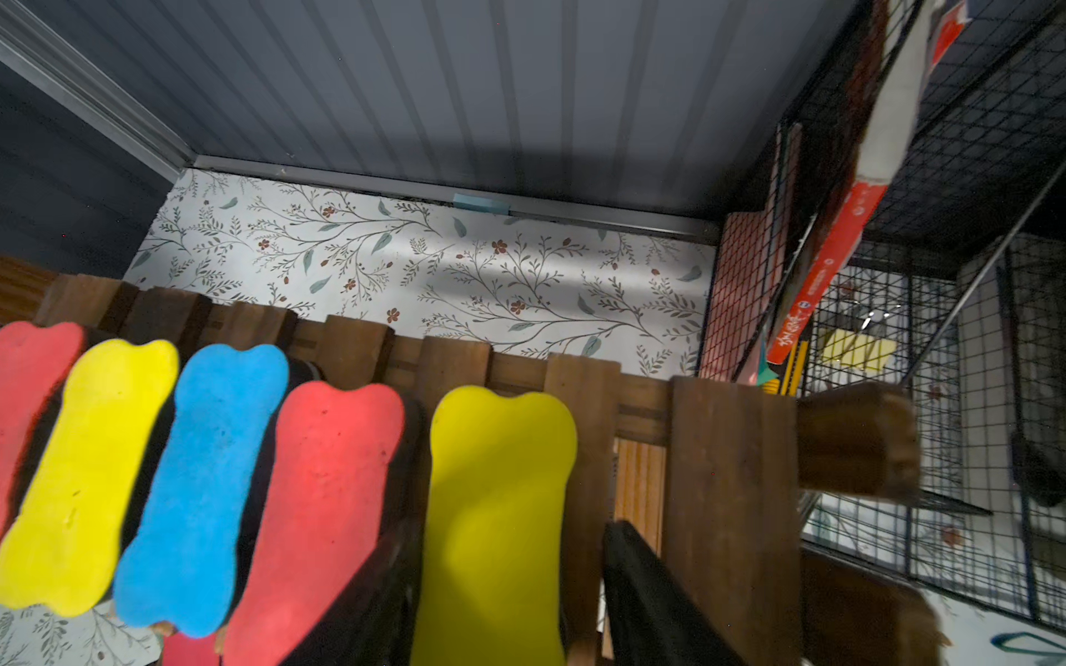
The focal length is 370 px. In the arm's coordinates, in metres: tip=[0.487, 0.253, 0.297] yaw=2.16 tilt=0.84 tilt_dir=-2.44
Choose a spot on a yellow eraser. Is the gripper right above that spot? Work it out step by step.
Yellow eraser: pixel (496, 490)
Where the gripper would land: (518, 539)
Error right in the picture ≈ -0.004 m
Error up in the picture ≈ 0.011 m
Picture right, in the arm's axes = (cos(yaw), sin(yaw)) = (cos(2.16), sin(2.16)) = (-0.556, 0.831)
Picture up, in the arm's axes = (-sin(yaw), cos(yaw)) = (-0.831, -0.556)
Move = error right × picture right + error up × picture up = -0.004 × (-0.556, 0.831) + 0.011 × (-0.831, -0.556) = (-0.007, -0.009) m
New position = tip + move = (0.487, 0.253) + (-0.007, -0.009) = (0.480, 0.244) m
Distance to move = √((-0.007)² + (-0.009)²) = 0.011 m
Lined up (within 0.02 m)? 0.011 < 0.02, so yes
